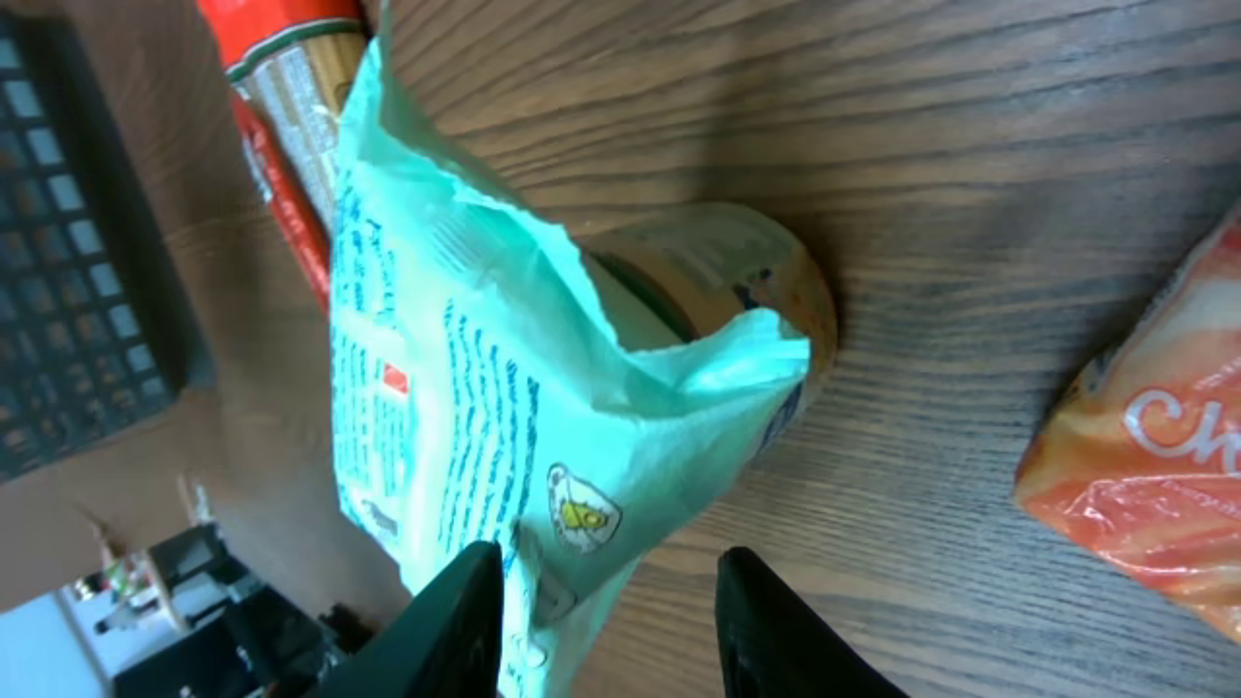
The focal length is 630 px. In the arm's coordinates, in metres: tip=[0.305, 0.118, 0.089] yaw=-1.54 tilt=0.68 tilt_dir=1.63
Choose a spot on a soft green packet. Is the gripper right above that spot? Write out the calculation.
Soft green packet: pixel (545, 429)
Spot straight below the gripper: (613, 577)
Offset right in the picture ≈ -0.004 m
Offset up in the picture ≈ 0.028 m
Picture right, in the arm's axes = (cos(yaw), sin(yaw)) = (cos(-1.54), sin(-1.54)) = (0.031, -1.000)
Picture up, in the arm's axes = (-sin(yaw), cos(yaw)) = (1.000, 0.031)
Move = offset right * picture right + offset up * picture up = -0.004 * (0.031, -1.000) + 0.028 * (1.000, 0.031) = (0.028, 0.005) m
Target = tip + move = (0.305, 0.118) + (0.028, 0.005) = (0.333, 0.123) m
Length of the move = sqrt(0.028^2 + 0.005^2) = 0.028 m
Lined up (within 0.02 m)? 0.028 >= 0.02, so no
